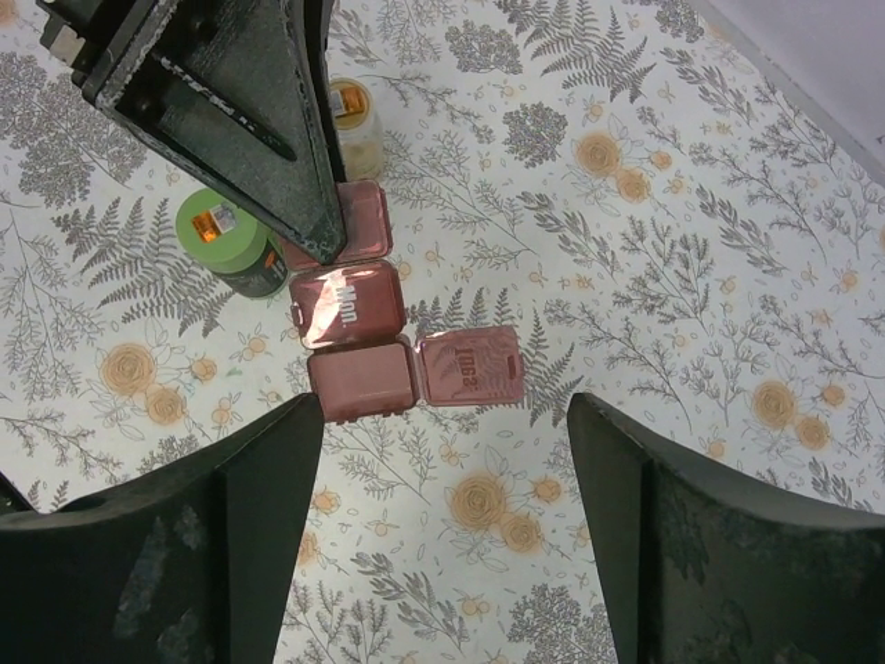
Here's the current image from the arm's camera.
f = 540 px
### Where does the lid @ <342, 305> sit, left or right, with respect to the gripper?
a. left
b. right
a

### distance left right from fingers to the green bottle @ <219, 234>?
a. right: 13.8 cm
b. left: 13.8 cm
b

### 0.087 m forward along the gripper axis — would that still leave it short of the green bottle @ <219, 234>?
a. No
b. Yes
b

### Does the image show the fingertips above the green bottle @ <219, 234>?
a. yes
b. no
b

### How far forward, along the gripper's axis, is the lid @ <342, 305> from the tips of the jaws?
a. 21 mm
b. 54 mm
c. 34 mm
b

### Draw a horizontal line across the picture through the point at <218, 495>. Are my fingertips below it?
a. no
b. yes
a

